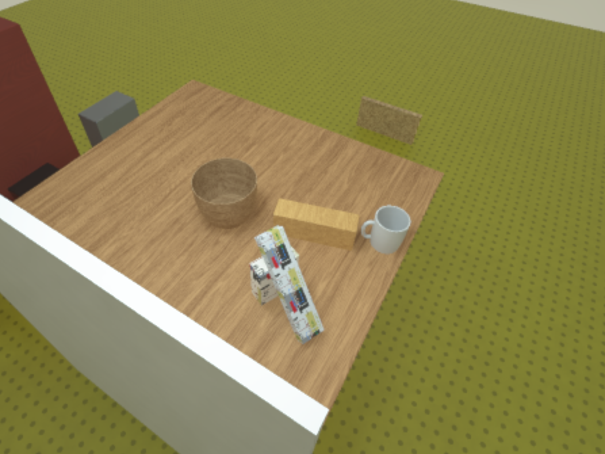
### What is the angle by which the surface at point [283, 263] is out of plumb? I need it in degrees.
42

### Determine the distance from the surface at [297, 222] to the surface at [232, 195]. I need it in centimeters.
24.0

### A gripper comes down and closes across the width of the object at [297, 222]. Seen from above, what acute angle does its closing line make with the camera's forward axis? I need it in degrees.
13

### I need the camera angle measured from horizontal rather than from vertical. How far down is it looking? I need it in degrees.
51

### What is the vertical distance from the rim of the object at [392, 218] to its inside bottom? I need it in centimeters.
9.4

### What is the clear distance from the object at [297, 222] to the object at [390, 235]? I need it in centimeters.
1.1

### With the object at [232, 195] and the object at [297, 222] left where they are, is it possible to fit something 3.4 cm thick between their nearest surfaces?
yes

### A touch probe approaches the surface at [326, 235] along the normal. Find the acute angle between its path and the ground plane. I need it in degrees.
0

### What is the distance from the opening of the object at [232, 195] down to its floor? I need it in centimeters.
12.0

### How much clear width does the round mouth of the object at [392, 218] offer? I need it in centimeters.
7.8

